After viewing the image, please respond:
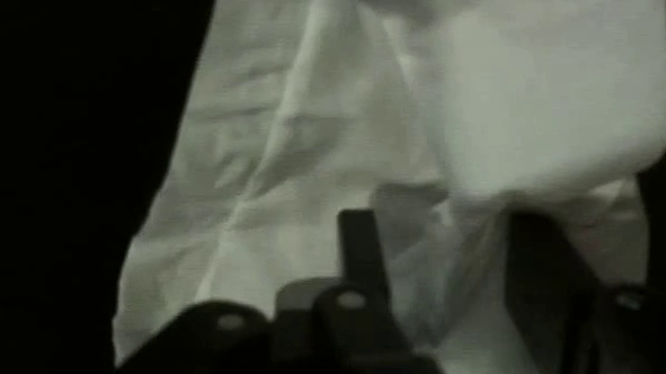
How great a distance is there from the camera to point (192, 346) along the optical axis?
0.369ft

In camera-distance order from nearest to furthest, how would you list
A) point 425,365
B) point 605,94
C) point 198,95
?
point 425,365, point 605,94, point 198,95

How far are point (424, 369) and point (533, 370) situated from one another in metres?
0.08

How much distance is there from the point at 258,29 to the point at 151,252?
63 mm

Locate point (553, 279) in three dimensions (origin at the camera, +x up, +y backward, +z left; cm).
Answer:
(-1.6, -14.3, -3.8)

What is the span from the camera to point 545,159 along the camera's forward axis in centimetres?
14.3

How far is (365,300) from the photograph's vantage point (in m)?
0.13

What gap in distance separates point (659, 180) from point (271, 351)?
99 millimetres

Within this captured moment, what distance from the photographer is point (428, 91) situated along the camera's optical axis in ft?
0.48

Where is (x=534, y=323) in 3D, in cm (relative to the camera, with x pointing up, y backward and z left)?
(-2.6, -15.5, -3.7)

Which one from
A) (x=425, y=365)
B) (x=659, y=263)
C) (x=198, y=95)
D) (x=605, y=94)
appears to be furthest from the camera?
(x=659, y=263)

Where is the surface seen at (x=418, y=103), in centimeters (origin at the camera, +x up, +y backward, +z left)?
(1.5, -14.8, -1.5)

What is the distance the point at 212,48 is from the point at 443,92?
4.5 cm

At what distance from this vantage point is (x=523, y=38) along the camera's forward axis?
140 mm

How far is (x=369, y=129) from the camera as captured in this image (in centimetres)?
16.0

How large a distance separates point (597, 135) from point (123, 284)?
4.44 inches

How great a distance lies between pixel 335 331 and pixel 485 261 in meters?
0.06

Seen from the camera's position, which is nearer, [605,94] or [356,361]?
[356,361]

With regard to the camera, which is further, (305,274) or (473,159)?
(305,274)

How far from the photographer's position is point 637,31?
137mm

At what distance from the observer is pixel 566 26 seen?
138 millimetres

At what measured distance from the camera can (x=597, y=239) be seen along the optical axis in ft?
0.56
